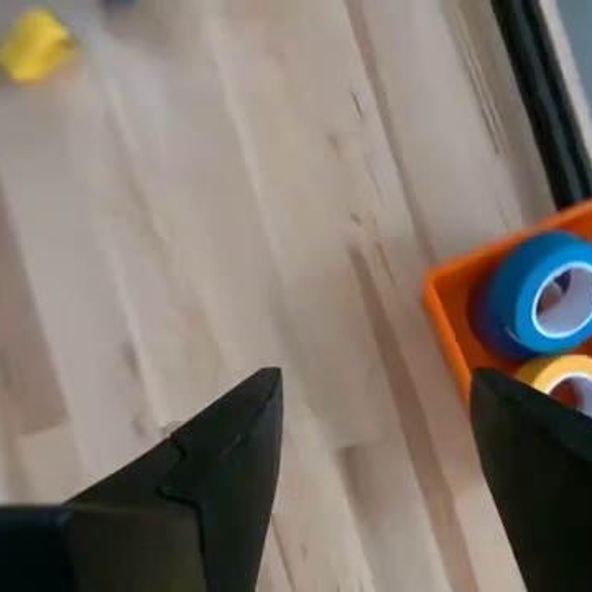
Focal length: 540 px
Turning the camera which way, left or right, would fail to move the yellow roll at (586, 393) toward the centre of the frame?
A) left
B) right
A
Relative to the blue roll at (553, 295), does the gripper go toward or away from it when sliding slightly left in the camera's view?
A) away from
B) toward
A
Rotating the picture 90 degrees counterclockwise, which would sit farther left, the blue roll at (553, 295) or the yellow roll at (586, 393)?
A) the yellow roll
B) the blue roll
B
